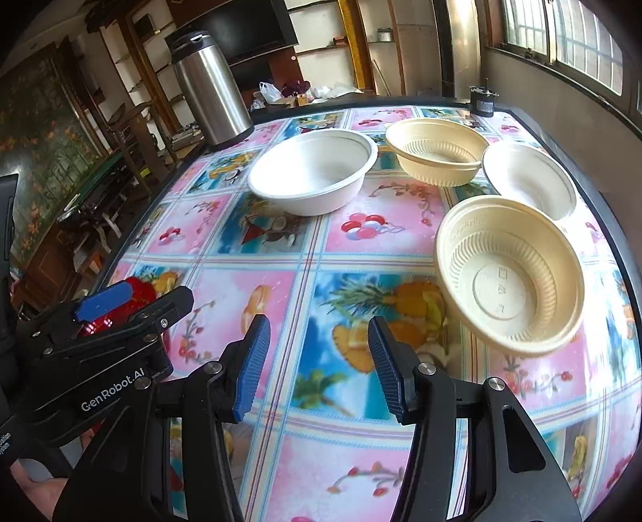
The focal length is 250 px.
Prompt: So how far away from us is the large white bowl seen at x=313, y=173 in this picture?
(A) 32.1 centimetres (B) 90.8 centimetres (C) 54.0 centimetres (D) 152.7 centimetres
Response: A

Prompt: Range to the cream ribbed bowl seen at x=508, y=277?
(A) 95.4 centimetres (B) 54.3 centimetres (C) 17.6 centimetres (D) 30.9 centimetres
Response: C

Prompt: What's the depth to the spot at x=259, y=331?
(A) 39.3 centimetres (B) 20.2 centimetres (C) 10.4 centimetres
Response: C

Prompt: which one closer to camera, the spot at x=221, y=82 or the spot at x=504, y=175?
(A) the spot at x=221, y=82 (B) the spot at x=504, y=175
Response: B

Prompt: Is the spot at x=189, y=266 in front of the spot at x=273, y=332, as seen from the camera?
(A) Yes (B) No
Response: B

Prompt: what depth is the spot at x=171, y=127 at
(A) 352.7 centimetres (B) 220.2 centimetres (C) 137.5 centimetres
Response: B

Prompt: Can you tell how far the spot at x=472, y=365 is from the camera?
(A) 29.0 centimetres (B) 20.6 centimetres (C) 14.7 centimetres
Response: C

